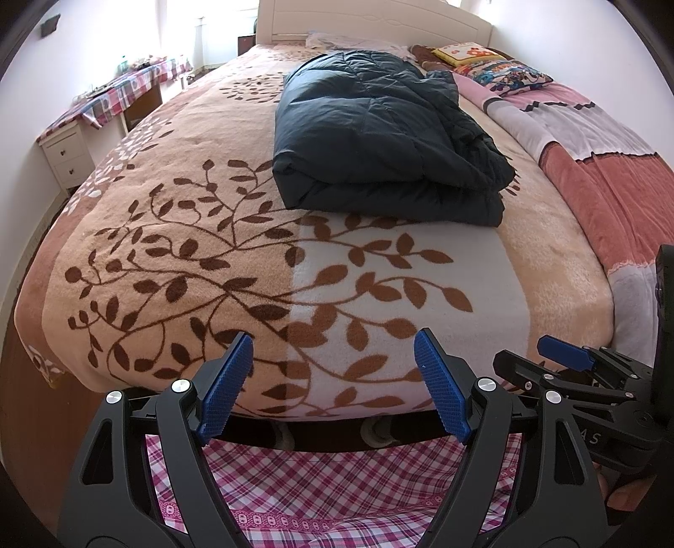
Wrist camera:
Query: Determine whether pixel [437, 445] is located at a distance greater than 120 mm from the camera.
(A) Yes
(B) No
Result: (A) Yes
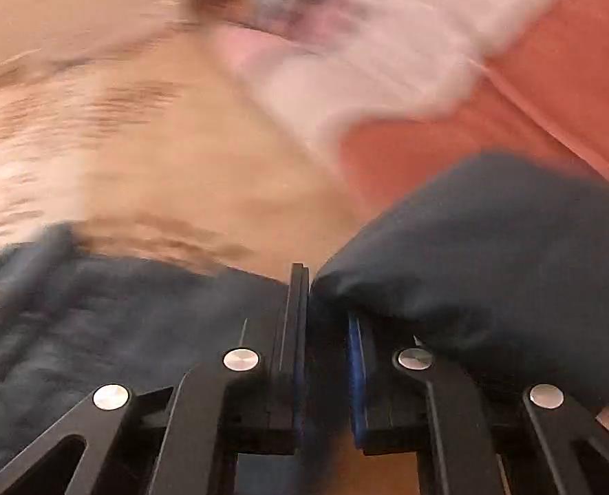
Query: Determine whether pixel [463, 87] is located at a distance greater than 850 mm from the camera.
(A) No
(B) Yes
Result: (A) No
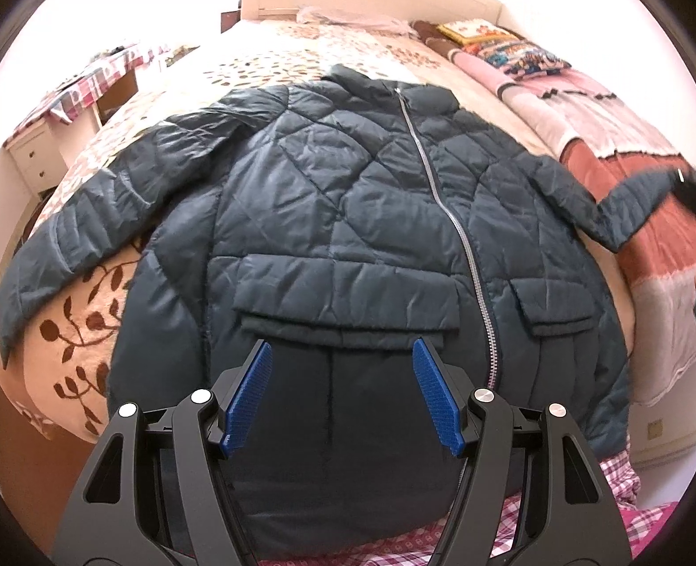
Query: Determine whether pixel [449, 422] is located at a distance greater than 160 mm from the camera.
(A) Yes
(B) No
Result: (B) No
